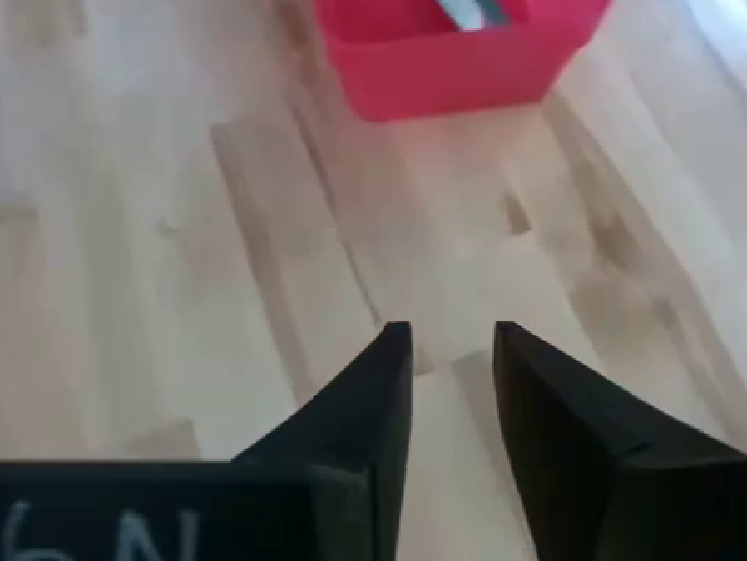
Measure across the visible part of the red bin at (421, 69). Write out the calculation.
True size ≈ 11.1 cm
Edge pixels: (326, 41), (584, 41)
Size in the image = 584 - 326 = 258 px
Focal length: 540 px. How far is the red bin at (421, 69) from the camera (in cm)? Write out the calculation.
Distance = focal length * true size / size in the image = 540 * 11.1 / 258 = 23.2 cm
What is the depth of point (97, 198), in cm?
26.2
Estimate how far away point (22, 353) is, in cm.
23.7
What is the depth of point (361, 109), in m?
0.267
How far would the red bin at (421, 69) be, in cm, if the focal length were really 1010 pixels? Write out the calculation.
Distance = focal length * true size / size in the image = 1010 * 11.1 / 258 = 43.5 cm
